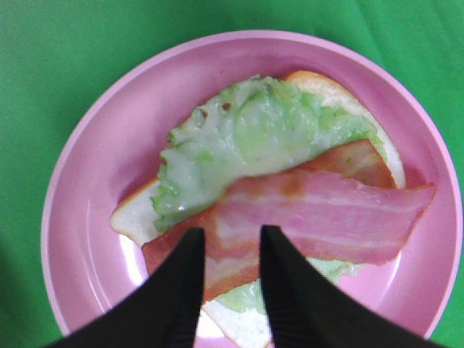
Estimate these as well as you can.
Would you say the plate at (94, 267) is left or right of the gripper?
Left.
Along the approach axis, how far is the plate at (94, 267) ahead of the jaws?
55 millimetres.
